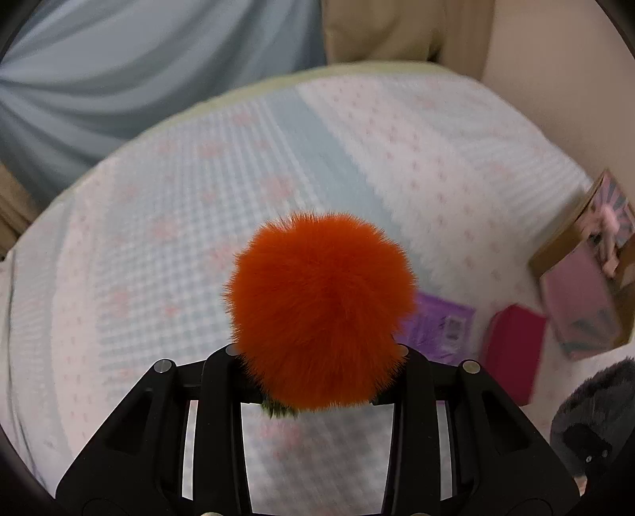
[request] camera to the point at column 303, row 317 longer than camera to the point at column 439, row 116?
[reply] No.
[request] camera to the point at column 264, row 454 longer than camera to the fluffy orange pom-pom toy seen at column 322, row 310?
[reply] Yes.
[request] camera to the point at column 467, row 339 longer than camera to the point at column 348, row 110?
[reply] No.
